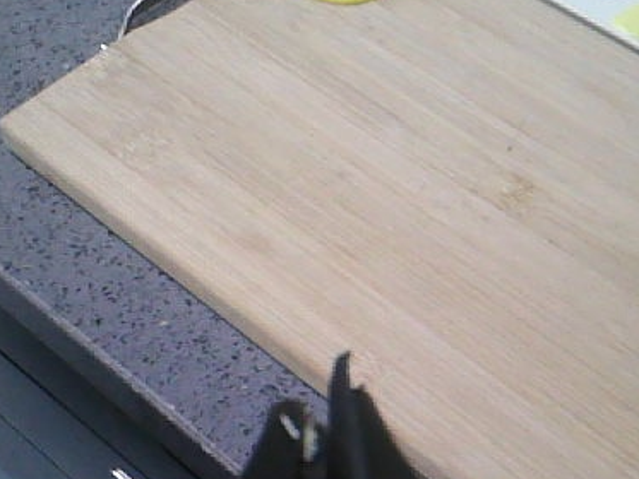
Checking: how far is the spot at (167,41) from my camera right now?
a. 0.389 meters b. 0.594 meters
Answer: a.
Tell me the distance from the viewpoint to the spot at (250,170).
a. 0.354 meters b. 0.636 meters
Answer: a.
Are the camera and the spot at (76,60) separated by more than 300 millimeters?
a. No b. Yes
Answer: b.
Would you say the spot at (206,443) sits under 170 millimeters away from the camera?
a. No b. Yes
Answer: a.
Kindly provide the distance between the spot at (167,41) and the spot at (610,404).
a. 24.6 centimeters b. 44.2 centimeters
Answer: a.
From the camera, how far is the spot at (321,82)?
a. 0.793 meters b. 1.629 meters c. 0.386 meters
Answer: c.
